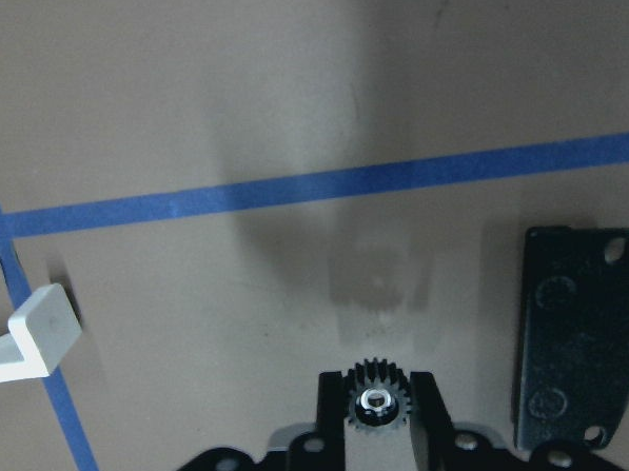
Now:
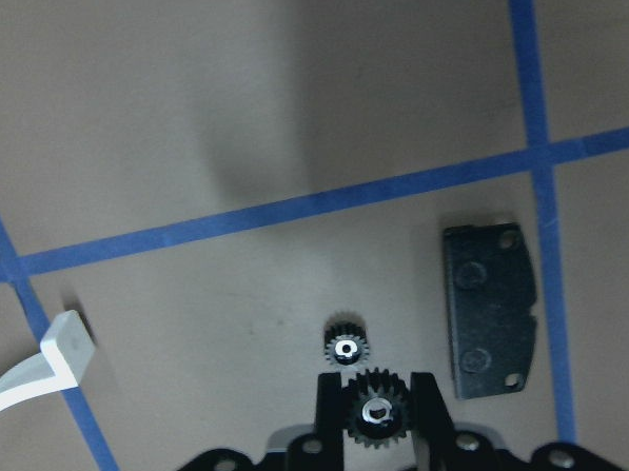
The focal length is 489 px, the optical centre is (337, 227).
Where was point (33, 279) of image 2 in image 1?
[17, 243]
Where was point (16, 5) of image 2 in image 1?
out of view
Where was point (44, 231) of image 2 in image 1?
[31, 184]
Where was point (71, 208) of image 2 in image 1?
[63, 158]
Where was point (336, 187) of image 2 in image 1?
[392, 160]
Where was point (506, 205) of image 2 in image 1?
[615, 206]
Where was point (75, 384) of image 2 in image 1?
[46, 372]
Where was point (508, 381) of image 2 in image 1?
[588, 435]
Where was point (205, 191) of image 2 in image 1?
[226, 151]
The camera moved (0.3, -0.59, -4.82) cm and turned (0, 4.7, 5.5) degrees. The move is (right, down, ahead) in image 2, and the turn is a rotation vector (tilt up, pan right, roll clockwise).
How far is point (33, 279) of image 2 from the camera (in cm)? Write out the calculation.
In image 1: (17, 243)
Lens distortion: small
Corrected for the turn = (17, 243) rotated by (0, -4.7, -5.5) degrees = (-40, 278)
Parallax in x = -40 - 33 = -73 px
Pixels from centre = -40 - 337 = -377 px
Depth = (focal length · move right - pixels from centre · move ahead) / parallax = (489 · 0.3 - (-377) · (-4.82)) / (-73) = (146.7 - 1817.14) / (-73) = -1670.44 / (-73) = 22.9 cm
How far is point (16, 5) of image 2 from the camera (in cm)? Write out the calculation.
In image 1: out of view, so can't triangulate
Depth ≈ 18.6 cm
